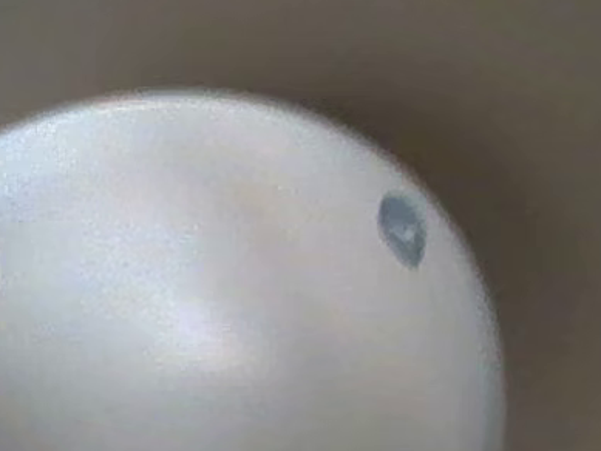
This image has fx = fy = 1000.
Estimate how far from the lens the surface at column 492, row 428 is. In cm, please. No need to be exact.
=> About 14 cm
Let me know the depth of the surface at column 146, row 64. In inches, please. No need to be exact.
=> About 11 in
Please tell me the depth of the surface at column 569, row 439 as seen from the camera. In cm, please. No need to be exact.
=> About 20 cm
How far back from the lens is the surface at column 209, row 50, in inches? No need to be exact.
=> About 11 in
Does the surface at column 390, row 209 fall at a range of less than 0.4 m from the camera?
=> Yes
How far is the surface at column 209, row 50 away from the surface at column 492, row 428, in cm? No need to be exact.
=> About 16 cm
